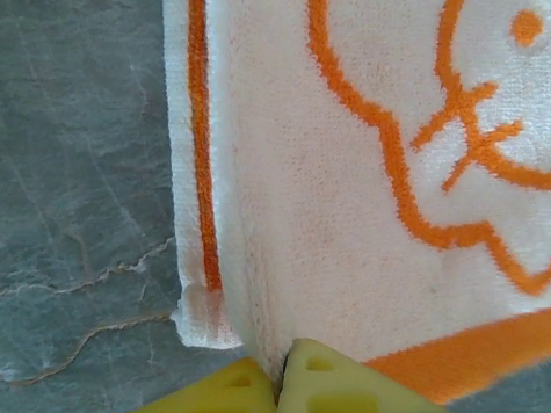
**Question:** Quick one: depth of the surface at (169, 107)? Round it.
**Answer:** approximately 11 cm

**Question:** From this vantage point, how far off is the surface at (138, 334)? Round it.
**Answer:** approximately 12 cm

**Question:** Tell me the distance from the camera to the surface at (478, 288). Round it.
**Answer:** approximately 14 cm

**Question:** For this image, determine the depth of the surface at (384, 238). Round it.
**Answer:** approximately 13 cm

**Question:** How far are the surface at (169, 107) and the surface at (488, 390) from each other? Round it.
**Answer:** approximately 14 cm

**Question:** Identify whichever of the surface at (312, 377) and the surface at (175, 152) lies farther from the camera.
**Answer:** the surface at (175, 152)

